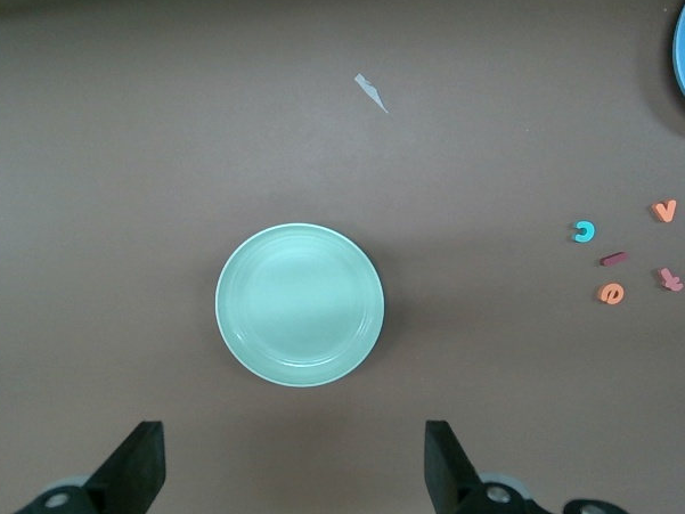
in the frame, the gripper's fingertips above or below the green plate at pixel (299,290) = below
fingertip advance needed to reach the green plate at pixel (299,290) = 37.0cm
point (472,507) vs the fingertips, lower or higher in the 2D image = lower
